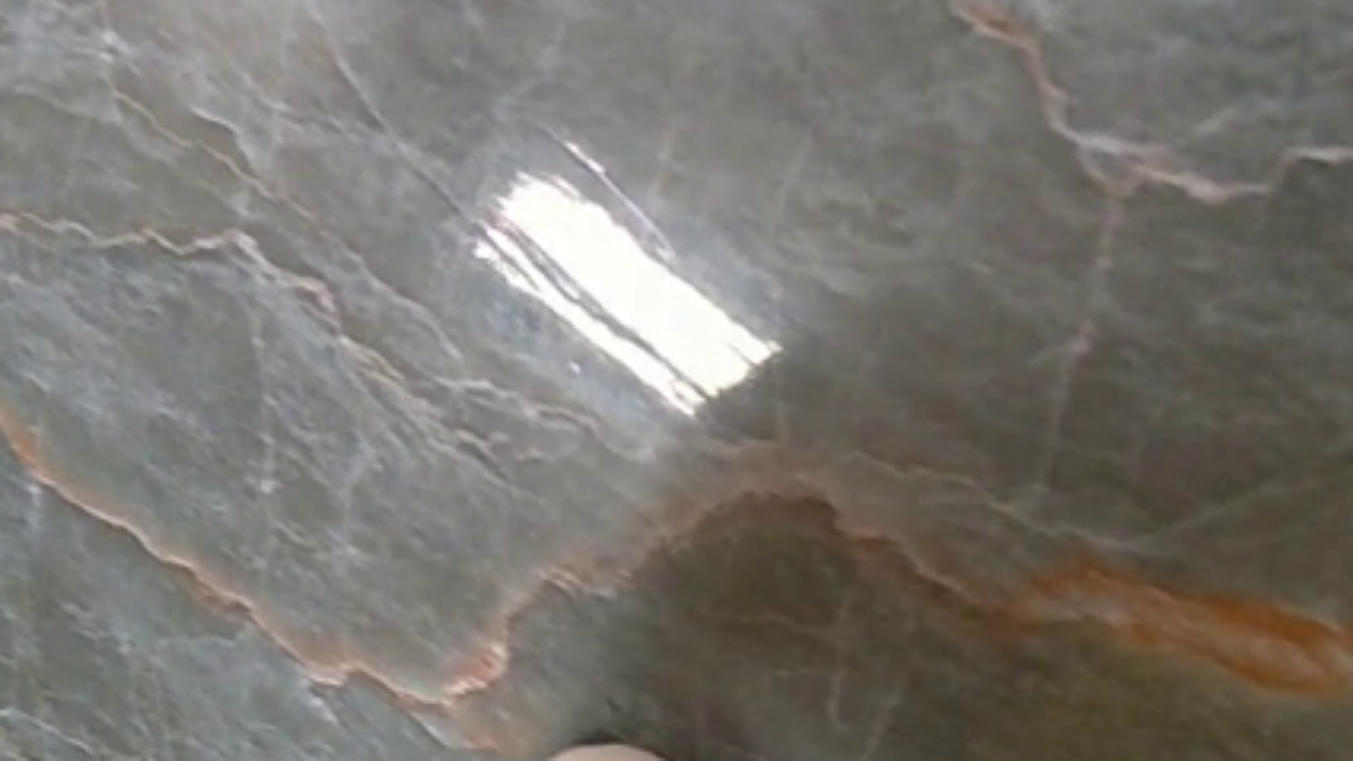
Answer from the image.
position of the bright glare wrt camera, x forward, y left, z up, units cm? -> (9.5, 0.3, 0.6)
